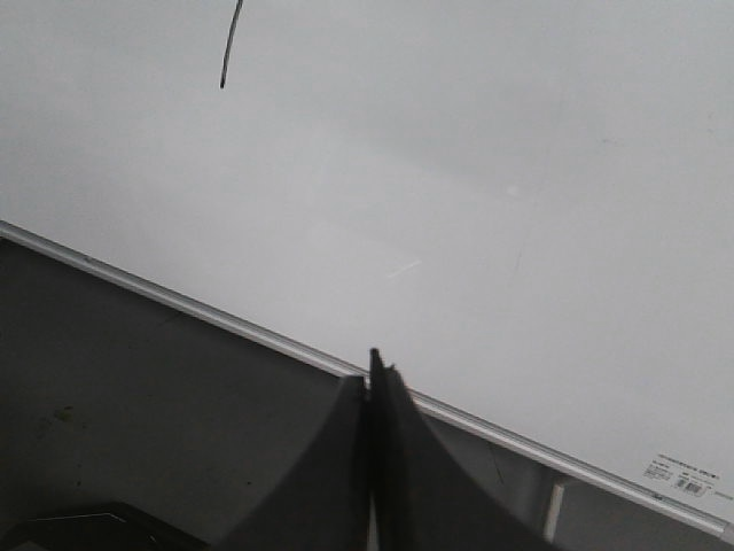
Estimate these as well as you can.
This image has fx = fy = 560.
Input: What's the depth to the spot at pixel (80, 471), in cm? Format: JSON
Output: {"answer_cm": 109.7}
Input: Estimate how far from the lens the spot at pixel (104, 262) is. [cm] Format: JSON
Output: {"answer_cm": 52.4}
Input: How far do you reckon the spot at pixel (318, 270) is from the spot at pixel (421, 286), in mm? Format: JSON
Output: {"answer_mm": 86}
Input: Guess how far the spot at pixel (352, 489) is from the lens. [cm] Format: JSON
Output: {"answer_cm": 7.4}
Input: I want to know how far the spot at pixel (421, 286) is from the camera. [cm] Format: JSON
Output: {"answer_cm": 43.4}
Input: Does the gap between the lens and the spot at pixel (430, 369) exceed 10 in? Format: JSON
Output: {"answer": true}
